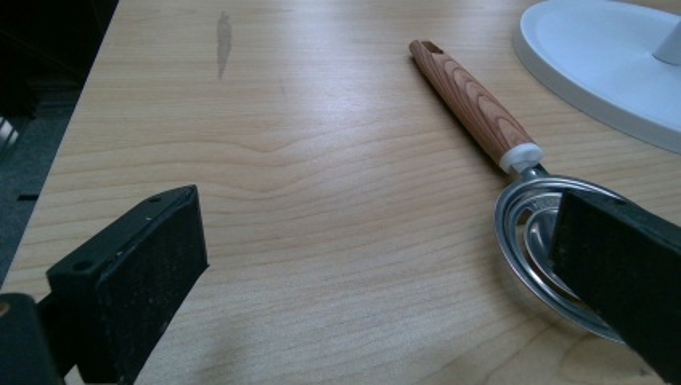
> To turn away from the wooden handle, should the wrist camera pan left or right?
left
> If something struck the steel egg separator on its left as seen in the photo, would the steel egg separator move toward the edge or the middle of the frame?
the edge
